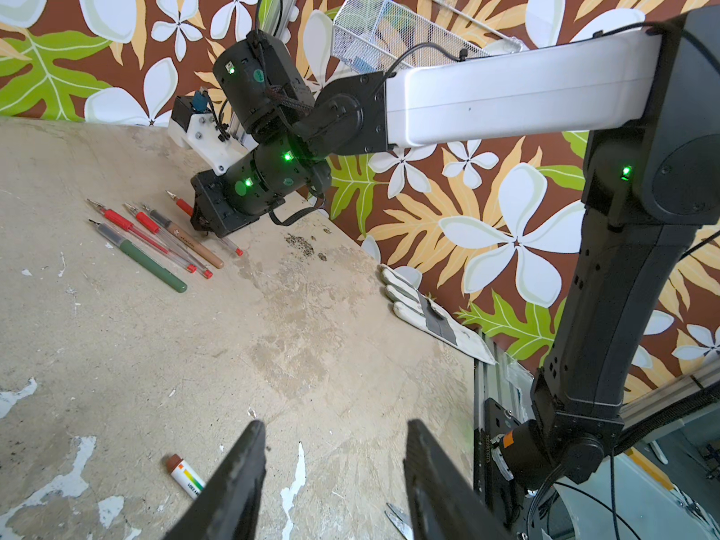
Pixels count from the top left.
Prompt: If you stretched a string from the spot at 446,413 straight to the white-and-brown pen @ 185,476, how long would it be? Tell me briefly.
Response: 0.342 metres

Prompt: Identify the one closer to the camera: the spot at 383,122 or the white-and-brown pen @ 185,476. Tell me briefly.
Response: Going with the white-and-brown pen @ 185,476.

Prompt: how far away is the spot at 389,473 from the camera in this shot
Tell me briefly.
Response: Roughly 0.320 metres.

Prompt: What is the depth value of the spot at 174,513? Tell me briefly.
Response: 0.196 metres or so.

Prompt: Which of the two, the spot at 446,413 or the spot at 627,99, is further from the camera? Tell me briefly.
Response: The spot at 446,413.

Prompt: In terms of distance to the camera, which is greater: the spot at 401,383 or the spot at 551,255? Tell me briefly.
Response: The spot at 551,255 lies farther out.

